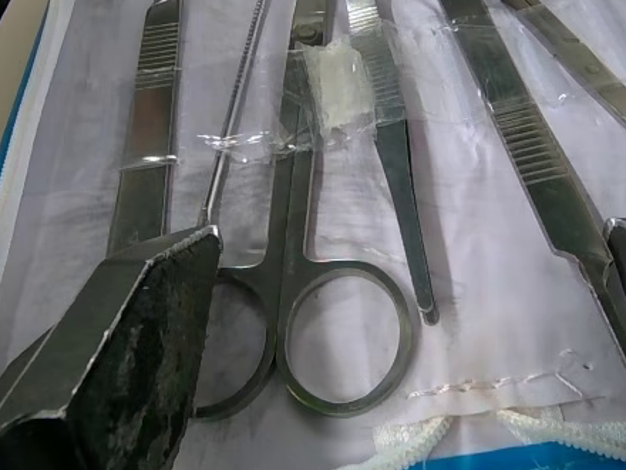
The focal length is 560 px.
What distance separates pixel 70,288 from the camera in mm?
109 millimetres
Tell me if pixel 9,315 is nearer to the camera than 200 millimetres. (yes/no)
yes
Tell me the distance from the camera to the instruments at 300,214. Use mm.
111 millimetres
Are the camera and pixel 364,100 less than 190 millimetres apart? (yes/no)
yes
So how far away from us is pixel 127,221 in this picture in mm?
115 millimetres
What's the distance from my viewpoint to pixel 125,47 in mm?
148 millimetres
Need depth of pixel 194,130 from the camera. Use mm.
128 millimetres
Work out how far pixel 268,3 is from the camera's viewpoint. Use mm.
151 millimetres
